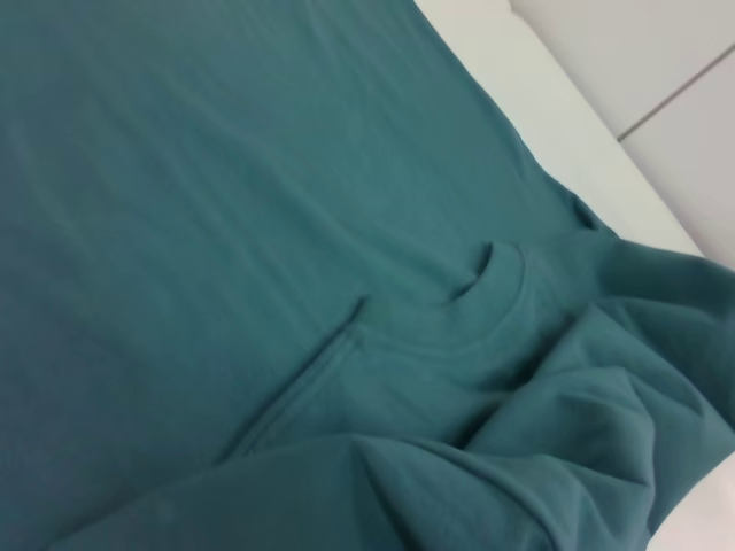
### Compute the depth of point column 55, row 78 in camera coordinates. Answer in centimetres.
Close to 28.3 cm.

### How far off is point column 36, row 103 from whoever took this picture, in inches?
Maybe 10.5 in.

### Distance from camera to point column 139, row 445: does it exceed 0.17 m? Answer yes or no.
Yes

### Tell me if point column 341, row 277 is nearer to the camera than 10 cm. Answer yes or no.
No

